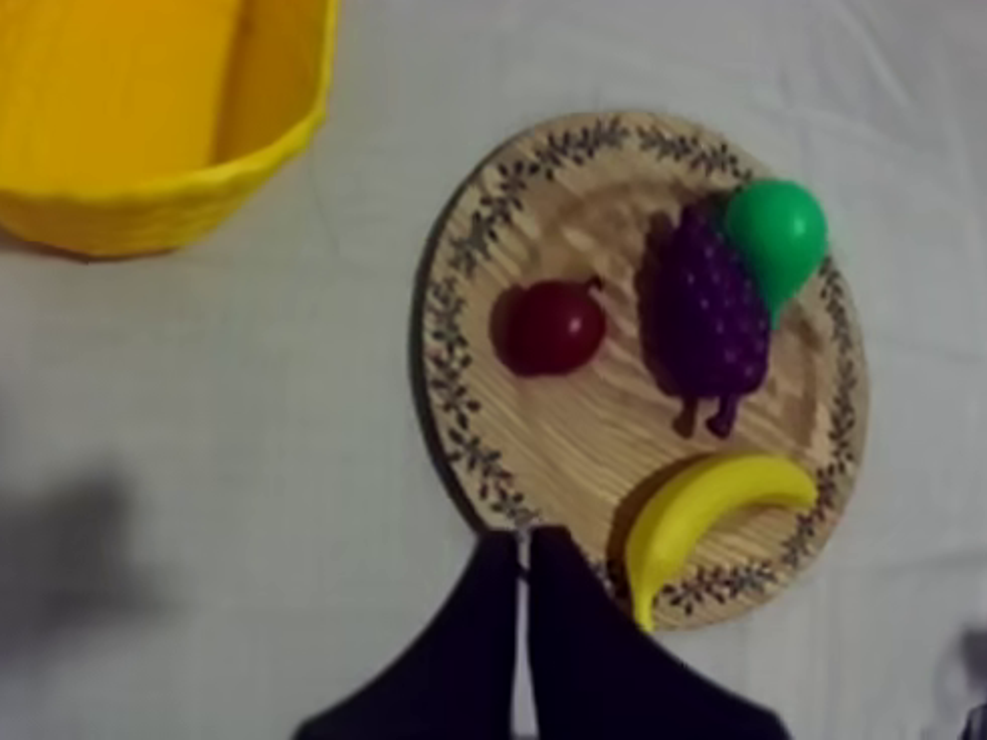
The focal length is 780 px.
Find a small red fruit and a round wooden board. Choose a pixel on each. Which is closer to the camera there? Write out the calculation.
Small red fruit: at (549, 326), depth ≈ 39.6 cm
Round wooden board: at (585, 457), depth ≈ 43.6 cm
Compare the depths: 39.6 < 43.6
Closer: small red fruit
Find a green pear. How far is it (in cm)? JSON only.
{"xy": [770, 228], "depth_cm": 44.4}
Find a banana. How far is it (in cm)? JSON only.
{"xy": [672, 515], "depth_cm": 40.9}
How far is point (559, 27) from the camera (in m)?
0.488
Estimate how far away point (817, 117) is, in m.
0.574
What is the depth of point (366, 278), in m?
0.408
